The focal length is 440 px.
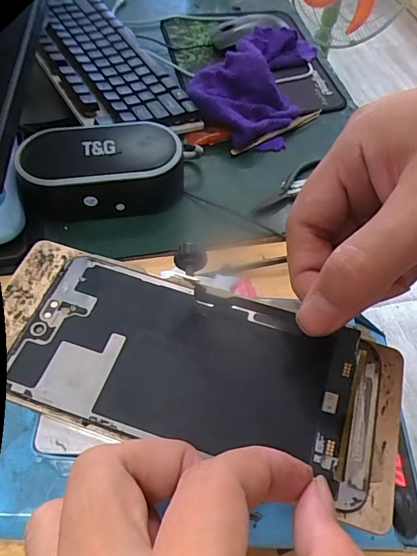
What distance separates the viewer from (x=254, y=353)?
19.9cm

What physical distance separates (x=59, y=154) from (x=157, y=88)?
6.31 inches

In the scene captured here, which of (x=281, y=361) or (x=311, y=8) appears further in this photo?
(x=311, y=8)

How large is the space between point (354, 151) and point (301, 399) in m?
0.105

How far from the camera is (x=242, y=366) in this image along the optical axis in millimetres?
194

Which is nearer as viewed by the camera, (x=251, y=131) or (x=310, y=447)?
(x=310, y=447)

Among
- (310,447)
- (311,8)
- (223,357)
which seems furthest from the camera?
(311,8)

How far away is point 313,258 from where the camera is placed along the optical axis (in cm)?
18.9

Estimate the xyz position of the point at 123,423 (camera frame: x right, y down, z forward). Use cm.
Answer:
(-3.4, 5.9, 17.6)

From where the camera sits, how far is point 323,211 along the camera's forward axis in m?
0.186

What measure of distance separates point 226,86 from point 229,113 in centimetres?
4.1

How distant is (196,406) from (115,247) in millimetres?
242

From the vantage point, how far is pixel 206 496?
0.118m

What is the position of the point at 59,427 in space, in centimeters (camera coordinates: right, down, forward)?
(-6.2, 6.2, 18.1)

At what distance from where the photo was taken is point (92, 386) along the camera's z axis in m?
0.184

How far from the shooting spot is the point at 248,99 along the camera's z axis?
47.7 cm

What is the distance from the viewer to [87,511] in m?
0.123

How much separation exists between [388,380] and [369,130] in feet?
0.356

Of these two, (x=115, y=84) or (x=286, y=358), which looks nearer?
(x=286, y=358)

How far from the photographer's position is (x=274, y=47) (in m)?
0.559

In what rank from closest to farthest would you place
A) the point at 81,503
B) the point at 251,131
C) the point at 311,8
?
the point at 81,503 < the point at 251,131 < the point at 311,8

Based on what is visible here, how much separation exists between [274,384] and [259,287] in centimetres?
19.9

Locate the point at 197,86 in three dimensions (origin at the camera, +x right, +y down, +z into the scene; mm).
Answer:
(-13, -220, 503)
